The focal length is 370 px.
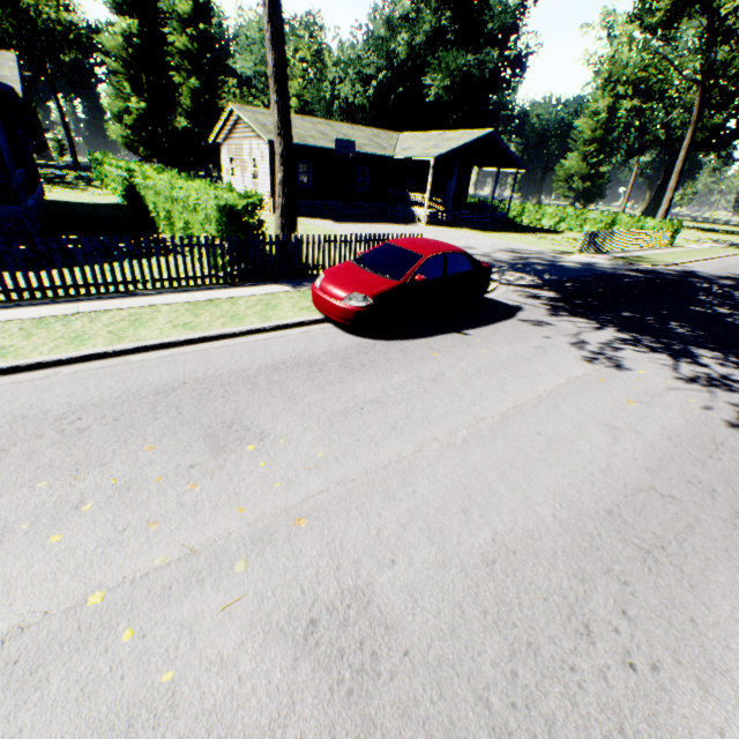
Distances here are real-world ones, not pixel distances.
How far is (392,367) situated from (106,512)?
14.5ft

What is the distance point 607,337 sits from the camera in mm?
8875

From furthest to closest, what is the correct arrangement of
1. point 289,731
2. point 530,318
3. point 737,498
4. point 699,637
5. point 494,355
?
point 530,318 → point 494,355 → point 737,498 → point 699,637 → point 289,731

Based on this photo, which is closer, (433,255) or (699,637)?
(699,637)

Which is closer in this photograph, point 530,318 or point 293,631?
point 293,631

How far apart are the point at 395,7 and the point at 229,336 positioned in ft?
173

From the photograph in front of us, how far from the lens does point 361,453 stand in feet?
14.7

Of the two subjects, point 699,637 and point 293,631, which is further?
point 699,637

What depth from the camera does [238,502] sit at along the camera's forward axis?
3.66 meters

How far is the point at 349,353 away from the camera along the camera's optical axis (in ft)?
22.7

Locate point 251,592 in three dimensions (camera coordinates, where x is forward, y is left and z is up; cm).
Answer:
(290, 93, -175)

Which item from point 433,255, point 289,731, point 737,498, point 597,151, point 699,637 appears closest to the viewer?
point 289,731

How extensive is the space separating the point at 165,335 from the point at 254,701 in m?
5.99

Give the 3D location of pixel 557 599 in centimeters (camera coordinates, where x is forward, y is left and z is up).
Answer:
(305, -155, -190)

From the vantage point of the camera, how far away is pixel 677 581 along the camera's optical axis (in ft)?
10.8

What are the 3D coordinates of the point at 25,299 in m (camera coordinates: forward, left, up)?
(7.74, 7.19, 1.46)

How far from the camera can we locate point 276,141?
37.0ft

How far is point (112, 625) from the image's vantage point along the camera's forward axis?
8.61 ft

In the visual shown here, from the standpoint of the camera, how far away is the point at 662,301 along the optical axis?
1252 centimetres

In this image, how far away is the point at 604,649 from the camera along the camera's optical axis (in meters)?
2.75

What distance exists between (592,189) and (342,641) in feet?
305

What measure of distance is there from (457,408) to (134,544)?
4.20 meters

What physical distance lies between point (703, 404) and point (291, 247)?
10097 mm
